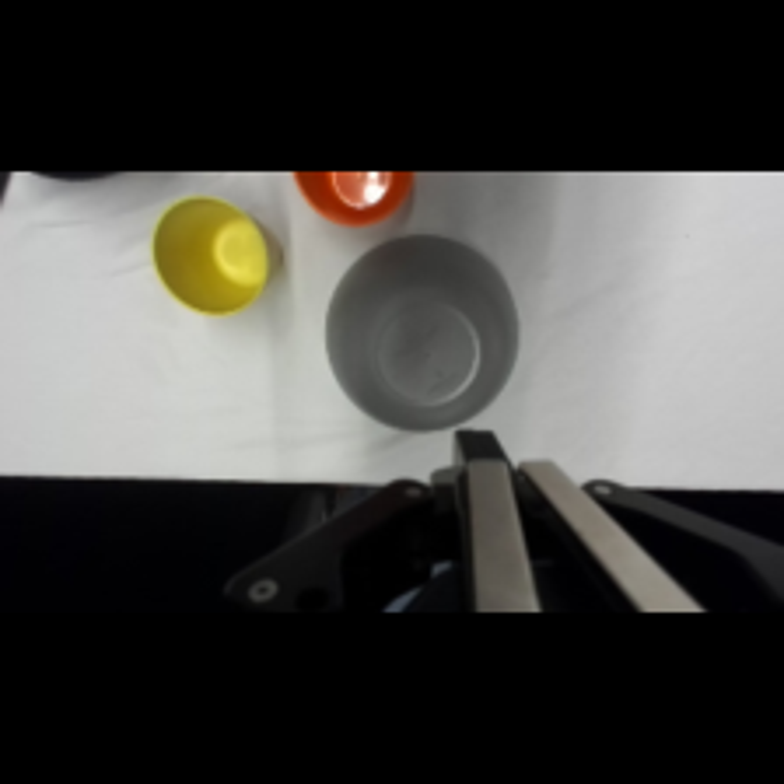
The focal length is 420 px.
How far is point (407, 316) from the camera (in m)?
0.326
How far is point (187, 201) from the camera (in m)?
0.284
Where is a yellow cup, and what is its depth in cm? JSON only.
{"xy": [215, 257], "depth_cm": 36.3}
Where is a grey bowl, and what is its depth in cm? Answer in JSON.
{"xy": [421, 330], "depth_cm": 32.8}
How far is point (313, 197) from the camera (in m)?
0.296
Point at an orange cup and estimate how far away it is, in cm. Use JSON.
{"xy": [355, 201], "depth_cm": 35.1}
